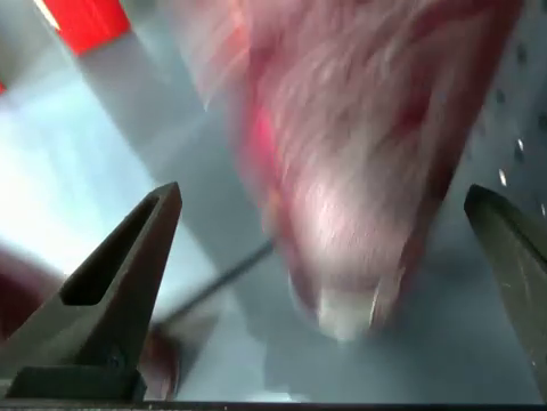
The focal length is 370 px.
please estimate depth for the spot at pixel (360,346)
(1) 4.0 centimetres
(2) 19.0 centimetres
(3) 41.3 centimetres
(4) 8.7 centimetres
=> 2
Of the spot at pixel (400,364) and the spot at pixel (244,313), which is a longer way from the camera?
(1) the spot at pixel (400,364)
(2) the spot at pixel (244,313)
=> 2
Which is the closer of the two, the spot at pixel (217,266) or the spot at pixel (131,235)?
(1) the spot at pixel (131,235)
(2) the spot at pixel (217,266)
=> 1
Check whether the distance from the camera to the spot at pixel (260,383) is below 38 centimetres.
(1) No
(2) Yes
=> 2
